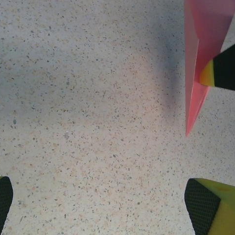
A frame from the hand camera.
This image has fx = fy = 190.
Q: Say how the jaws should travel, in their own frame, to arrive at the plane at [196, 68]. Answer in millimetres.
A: 135 mm to the right / 13 mm up / 200 mm forward.
